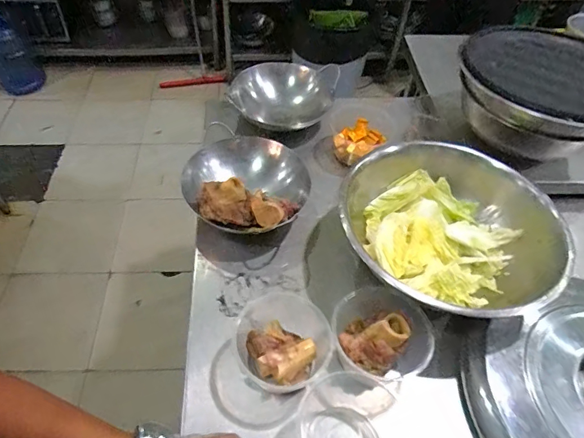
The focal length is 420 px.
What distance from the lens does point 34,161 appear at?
6.864ft

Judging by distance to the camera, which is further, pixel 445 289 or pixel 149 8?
pixel 149 8

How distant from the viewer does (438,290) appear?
733mm

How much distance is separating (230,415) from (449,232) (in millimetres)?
497

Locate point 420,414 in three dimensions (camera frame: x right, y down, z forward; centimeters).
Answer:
(19.0, 29.2, 65.1)

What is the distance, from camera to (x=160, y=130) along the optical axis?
90.13 inches

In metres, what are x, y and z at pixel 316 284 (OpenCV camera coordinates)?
(0.043, 0.121, 0.790)

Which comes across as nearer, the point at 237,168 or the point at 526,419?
the point at 526,419

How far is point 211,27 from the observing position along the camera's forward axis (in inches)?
96.78

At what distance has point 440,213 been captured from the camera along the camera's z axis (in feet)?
2.717

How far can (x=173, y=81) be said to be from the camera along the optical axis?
2.527 meters

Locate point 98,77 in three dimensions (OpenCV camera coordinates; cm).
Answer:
(-120.1, -87.8, 249.4)

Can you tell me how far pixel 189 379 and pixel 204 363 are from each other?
0.034 metres

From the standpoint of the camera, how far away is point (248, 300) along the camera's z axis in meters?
0.758

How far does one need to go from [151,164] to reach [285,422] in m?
1.705

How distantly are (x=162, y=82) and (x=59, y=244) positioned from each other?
3.993ft

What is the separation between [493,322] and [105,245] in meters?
1.570

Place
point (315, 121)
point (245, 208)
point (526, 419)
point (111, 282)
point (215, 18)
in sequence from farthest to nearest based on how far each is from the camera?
point (215, 18)
point (111, 282)
point (315, 121)
point (245, 208)
point (526, 419)

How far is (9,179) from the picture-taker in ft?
6.470

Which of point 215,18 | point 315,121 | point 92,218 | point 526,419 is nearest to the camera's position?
point 526,419

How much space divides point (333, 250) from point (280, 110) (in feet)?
1.369

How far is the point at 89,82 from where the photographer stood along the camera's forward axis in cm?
246.2

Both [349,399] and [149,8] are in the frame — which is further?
[149,8]
